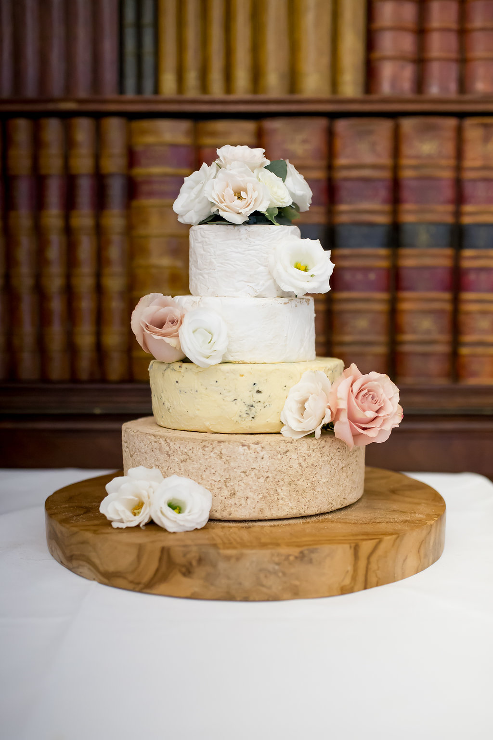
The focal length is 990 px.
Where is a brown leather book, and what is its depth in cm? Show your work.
Location: (426, 249)
Edge pixels: (420, 382), (429, 116)
Size in pixels = √((429 - 420)² + (382 - 116)²) = 266 px
Physical size ≈ 31.9 cm
Depth = focal length × physical size / size in pixels = 990 × 31.9 / 266 = 118.7 cm
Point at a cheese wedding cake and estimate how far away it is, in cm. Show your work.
Location: (246, 365)
Edge pixels: (246, 519), (249, 149)
Size in pixels = √((249 - 246)² + (519 - 149)²) = 370 px
Physical size ≈ 32.5 cm
Depth = focal length × physical size / size in pixels = 990 × 32.5 / 370 = 87.0 cm
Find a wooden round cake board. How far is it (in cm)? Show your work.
Location: (255, 548)
Edge pixels: (51, 553), (444, 535)
Size in pixels = √((444 - 51)² + (553 - 535)²) = 393 px
Physical size ≈ 31.9 cm
Depth = focal length × physical size / size in pixels = 990 × 31.9 / 393 = 80.4 cm
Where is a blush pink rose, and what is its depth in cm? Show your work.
Location: (364, 407)
Edge pixels: (353, 363), (371, 441)
Size in pixels = √((371 - 353)² + (441 - 363)²) = 80 px
Physical size ≈ 6.9 cm
Depth = focal length × physical size / size in pixels = 990 × 6.9 / 80 = 85.4 cm
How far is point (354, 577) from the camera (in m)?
0.795
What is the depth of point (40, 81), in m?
1.183
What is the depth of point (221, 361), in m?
0.861
